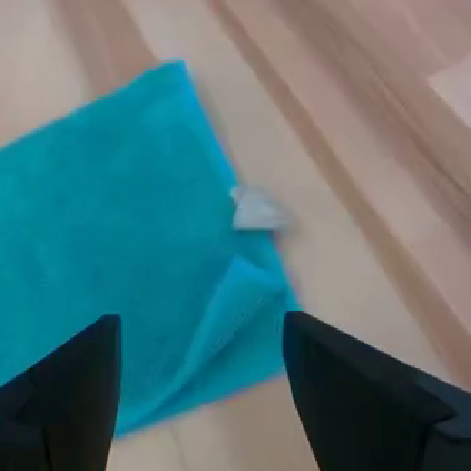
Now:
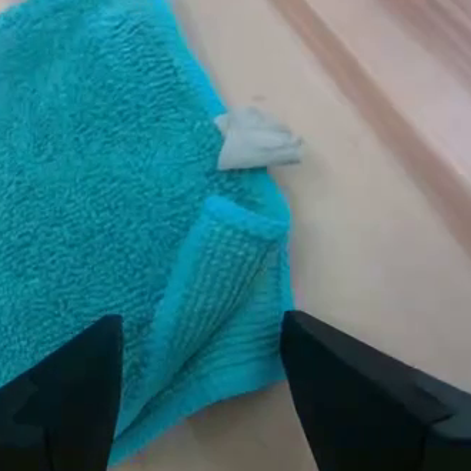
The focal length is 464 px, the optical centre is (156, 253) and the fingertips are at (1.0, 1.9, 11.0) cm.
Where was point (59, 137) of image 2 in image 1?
[123, 199]
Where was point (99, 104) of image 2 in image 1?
[151, 177]
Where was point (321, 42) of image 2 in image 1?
[309, 134]
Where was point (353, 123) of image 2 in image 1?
[327, 196]
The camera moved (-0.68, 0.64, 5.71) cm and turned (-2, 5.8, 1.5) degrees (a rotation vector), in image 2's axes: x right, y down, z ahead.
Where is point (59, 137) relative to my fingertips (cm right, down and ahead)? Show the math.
Match in image 1: (123, 199)
Lens distortion: small
Corrected for the turn = (123, 199) rotated by (2, -5.8, -1.5) degrees = (73, 183)
Parallax in y = 183 − 137 = 46 px
Pixels from centre = 183 − 253 = -70 px
Depth = (focal length × move down − pixels from centre × move ahead) ÷ parallax = (464 × 0.64 − (-70) × 5.71) ÷ 46 = (296.96 − (-399.7)) ÷ 46 = 696.66 ÷ 46 = 15.1 cm
Right of the camera = (x − centre x) × depth ÷ focal length = (59 − 156) × 15.1 ÷ 464 = -3.2 cm
Down from the camera = (y − centre y) × depth ÷ focal length = (137 − 253) × 15.1 ÷ 464 = -3.8 cm
From the fingertips = (right, down, depth) − fingertips = (-3.2, -3.8, 15.1) − (1.0, 1.9, 11.0) = (-4.2, -5.7, 4.1) cm
Would the fingertips close on that exact spot? no
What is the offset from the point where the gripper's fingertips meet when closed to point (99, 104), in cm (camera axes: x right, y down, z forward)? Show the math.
Match in image 1: (151, 177)
Lens distortion: small
Corrected for the turn = (151, 177) rotated by (2, -5.8, -1.5) degrees = (101, 160)
Parallax in y = 160 − 104 = 56 px
Pixels from centre = 160 − 253 = -93 px
Depth = (focal length × move down − pixels from centre × move ahead) ÷ parallax = (464 × 0.64 − (-93) × 5.71) ÷ 56 = (296.96 − (-531.03)) ÷ 56 = 827.99 ÷ 56 = 14.8 cm
Right of the camera = (x − centre x) × depth ÷ focal length = (99 − 156) × 14.8 ÷ 464 = -1.8 cm
Down from the camera = (y − centre y) × depth ÷ focal length = (104 − 253) × 14.8 ÷ 464 = -4.8 cm
From the fingertips = (right, down, depth) − fingertips = (-1.8, -4.8, 14.8) − (1.0, 1.9, 11.0) = (-2.8, -6.7, 3.8) cm
Would the fingertips close on that exact spot? no
